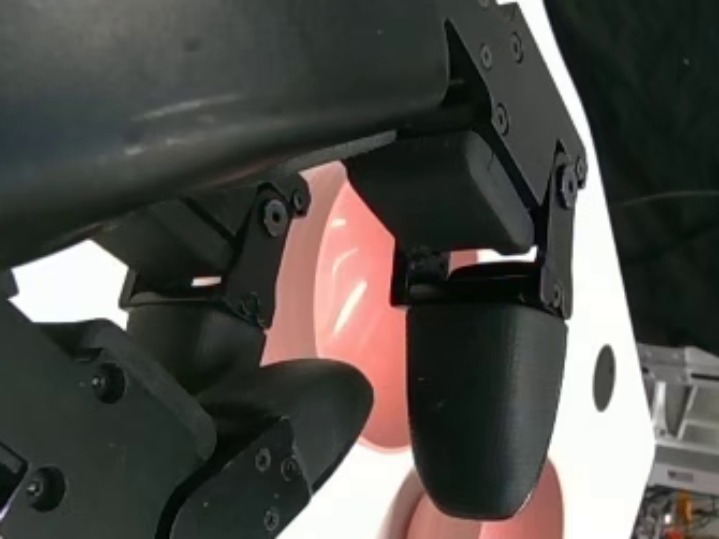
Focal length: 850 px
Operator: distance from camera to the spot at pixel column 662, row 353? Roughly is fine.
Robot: roughly 112 centimetres
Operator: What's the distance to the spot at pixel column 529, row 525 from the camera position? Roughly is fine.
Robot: roughly 48 centimetres
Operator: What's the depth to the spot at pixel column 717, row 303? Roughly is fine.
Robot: roughly 102 centimetres
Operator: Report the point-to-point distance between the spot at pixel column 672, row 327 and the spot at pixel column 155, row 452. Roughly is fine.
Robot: roughly 108 centimetres
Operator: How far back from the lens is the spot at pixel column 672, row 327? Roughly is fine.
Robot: roughly 108 centimetres
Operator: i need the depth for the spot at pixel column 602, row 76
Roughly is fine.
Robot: roughly 90 centimetres
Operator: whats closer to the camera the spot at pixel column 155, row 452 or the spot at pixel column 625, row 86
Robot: the spot at pixel column 155, row 452
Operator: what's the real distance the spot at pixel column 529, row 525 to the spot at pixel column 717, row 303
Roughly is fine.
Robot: roughly 65 centimetres
